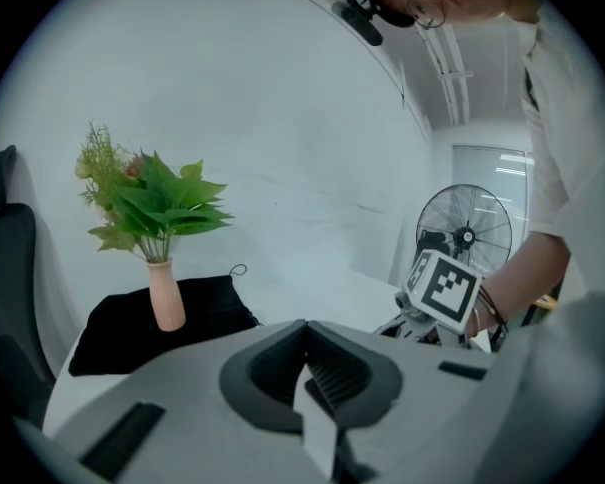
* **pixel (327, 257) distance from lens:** 62 centimetres
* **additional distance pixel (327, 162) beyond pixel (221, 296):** 18 centimetres
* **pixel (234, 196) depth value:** 36 centimetres
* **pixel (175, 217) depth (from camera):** 15 centimetres
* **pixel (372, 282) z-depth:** 56 centimetres
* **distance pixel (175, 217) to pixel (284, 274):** 39 centimetres
